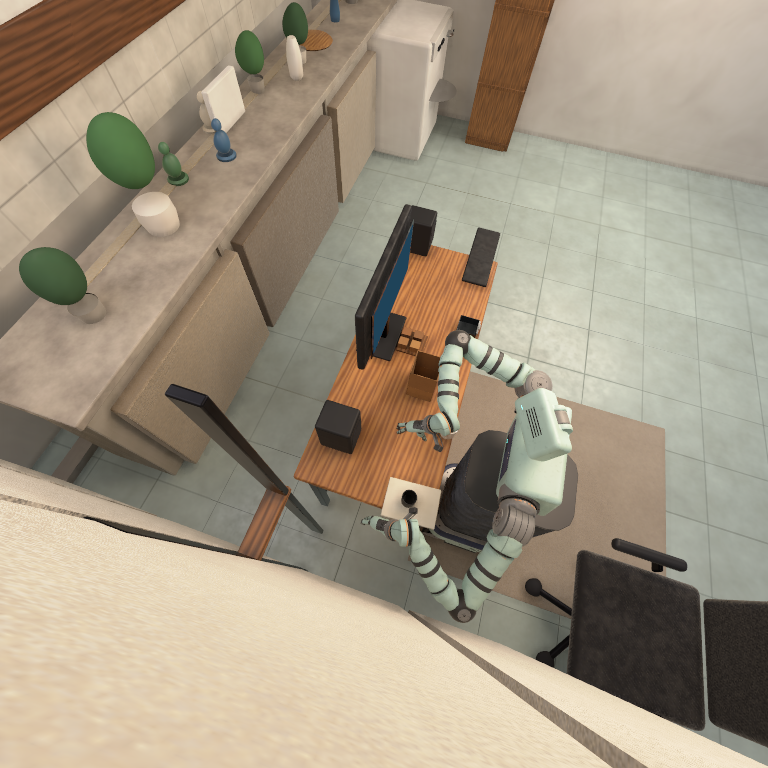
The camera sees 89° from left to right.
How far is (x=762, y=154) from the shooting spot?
3591 millimetres

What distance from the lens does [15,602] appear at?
0.462ft

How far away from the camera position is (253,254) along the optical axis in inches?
88.28

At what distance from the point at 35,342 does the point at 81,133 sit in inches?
44.13

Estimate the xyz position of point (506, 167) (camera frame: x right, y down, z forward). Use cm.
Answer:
(119.5, -211.2, 379.9)

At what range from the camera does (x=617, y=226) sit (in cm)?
347.0

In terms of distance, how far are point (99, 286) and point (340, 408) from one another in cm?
124.4

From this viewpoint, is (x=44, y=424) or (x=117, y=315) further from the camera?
(x=44, y=424)

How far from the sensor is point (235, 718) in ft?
0.38

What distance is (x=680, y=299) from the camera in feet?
10.19

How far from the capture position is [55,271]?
1.40 metres

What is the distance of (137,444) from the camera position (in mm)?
1891

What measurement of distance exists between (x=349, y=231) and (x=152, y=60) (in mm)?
1606

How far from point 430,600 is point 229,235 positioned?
2.24m

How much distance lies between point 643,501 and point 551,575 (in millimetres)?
760

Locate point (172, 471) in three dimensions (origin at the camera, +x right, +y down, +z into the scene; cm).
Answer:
(-121.9, 50.4, 224.6)

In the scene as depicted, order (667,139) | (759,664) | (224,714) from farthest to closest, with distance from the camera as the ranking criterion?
(667,139), (759,664), (224,714)

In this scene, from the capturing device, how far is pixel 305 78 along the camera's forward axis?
102.09 inches

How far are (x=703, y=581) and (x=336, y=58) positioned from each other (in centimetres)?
402.5

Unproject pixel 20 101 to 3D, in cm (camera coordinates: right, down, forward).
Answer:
(-152.2, -118.3, 163.1)

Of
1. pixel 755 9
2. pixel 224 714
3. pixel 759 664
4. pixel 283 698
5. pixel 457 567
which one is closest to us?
pixel 224 714

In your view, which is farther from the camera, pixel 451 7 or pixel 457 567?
pixel 451 7

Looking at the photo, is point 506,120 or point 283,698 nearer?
point 283,698
